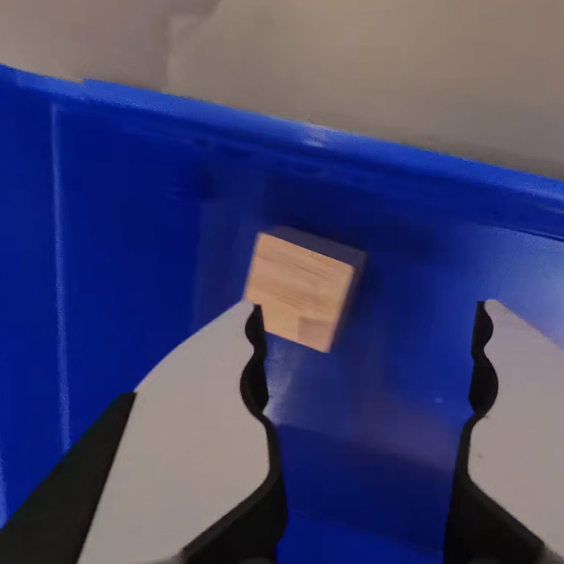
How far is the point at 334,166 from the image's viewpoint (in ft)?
0.422

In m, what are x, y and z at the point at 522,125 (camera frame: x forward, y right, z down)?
(0.172, 0.100, -0.065)

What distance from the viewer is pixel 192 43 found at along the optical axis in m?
0.215

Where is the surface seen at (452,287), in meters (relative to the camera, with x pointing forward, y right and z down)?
(0.191, 0.080, 0.003)

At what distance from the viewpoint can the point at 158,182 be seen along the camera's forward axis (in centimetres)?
19.4

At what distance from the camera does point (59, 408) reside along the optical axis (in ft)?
0.565

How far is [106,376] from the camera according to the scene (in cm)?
19.0

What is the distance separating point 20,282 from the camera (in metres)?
0.150

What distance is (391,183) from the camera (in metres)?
0.143

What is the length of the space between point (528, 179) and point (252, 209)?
146mm

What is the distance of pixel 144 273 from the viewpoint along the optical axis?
0.198 m

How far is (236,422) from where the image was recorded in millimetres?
83

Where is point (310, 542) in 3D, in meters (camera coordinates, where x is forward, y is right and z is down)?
(0.223, 0.016, 0.142)
